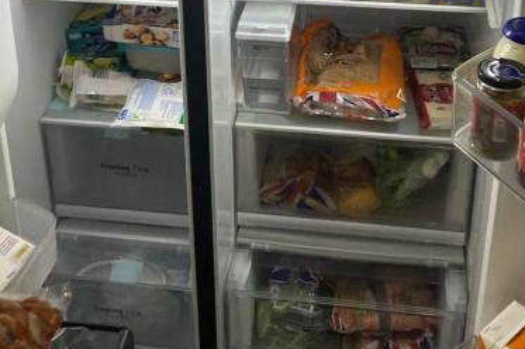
Prompt: Depth estimate for the packaged raw meat @ (348, 75), please.
(A) 6.5ft
(B) 13.8ft
Response: A

Prompt: Depth estimate for the spot at pixel (286, 94), please.
(A) 6.5ft
(B) 10.1ft
Response: A

Prompt: Depth estimate for the spot at pixel (315, 203), please.
(A) 6.7ft
(B) 28.5ft
(C) 13.9ft
Response: A

Prompt: Depth estimate for the spot at pixel (413, 239), please.
(A) 6.6ft
(B) 3.5ft
Response: A

Prompt: Depth estimate for the spot at pixel (149, 26), please.
(A) 3.2ft
(B) 4.7ft
(C) 6.9ft
Response: C

Prompt: Calculate the distance from the spot at pixel (286, 94) to the packaged raw meat @ (348, 75).
(A) 1.3ft
(B) 0.5ft
(C) 0.8ft
(D) 0.3ft
Response: D

